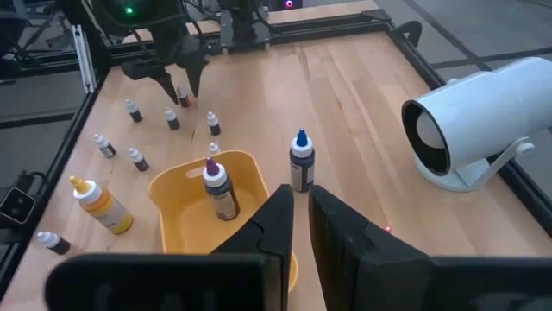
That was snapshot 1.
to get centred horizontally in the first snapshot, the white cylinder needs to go left.
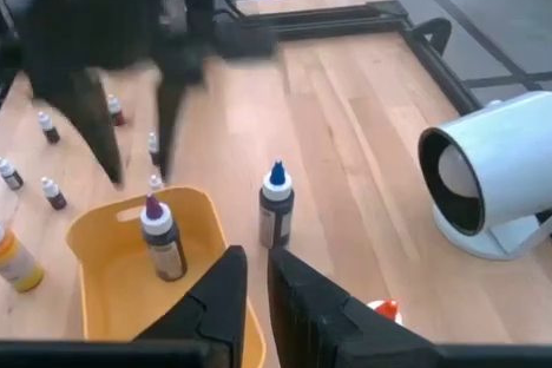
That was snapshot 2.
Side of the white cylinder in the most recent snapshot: right.
